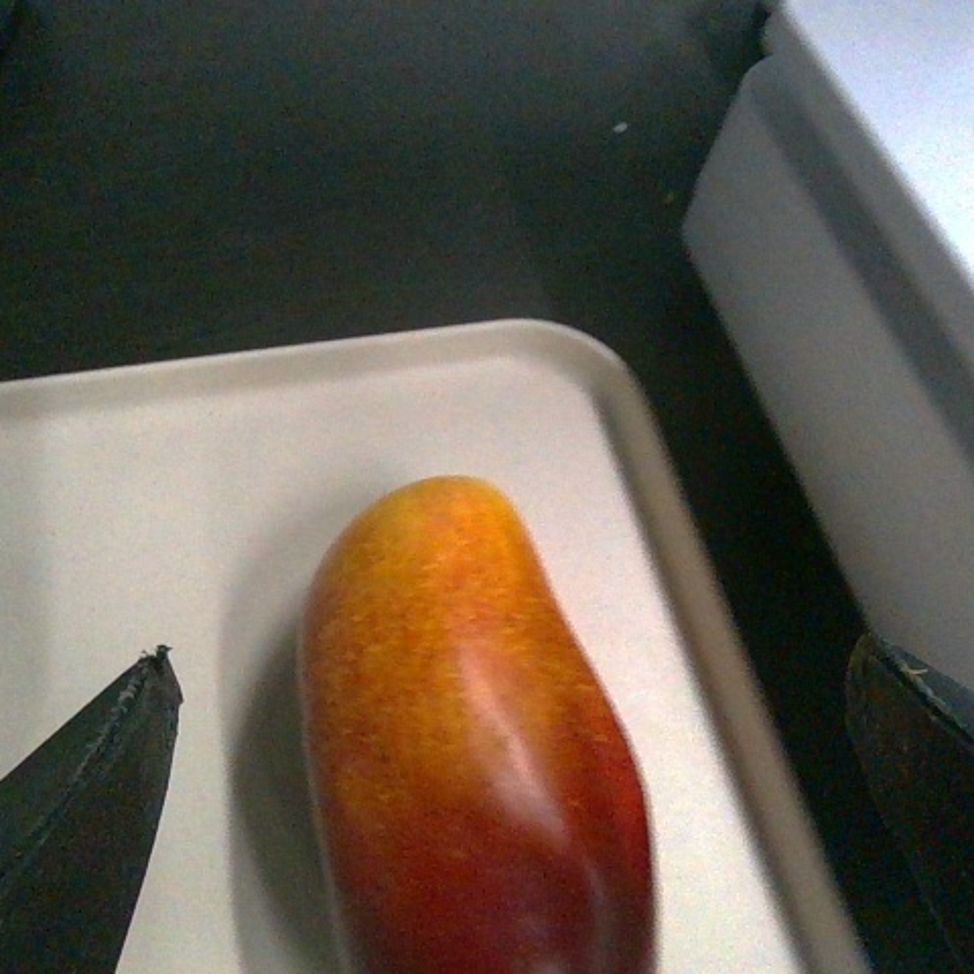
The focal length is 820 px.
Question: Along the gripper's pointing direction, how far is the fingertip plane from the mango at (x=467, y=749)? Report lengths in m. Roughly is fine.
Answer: It's 0.02 meters.

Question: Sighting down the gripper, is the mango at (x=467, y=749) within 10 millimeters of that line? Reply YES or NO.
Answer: NO

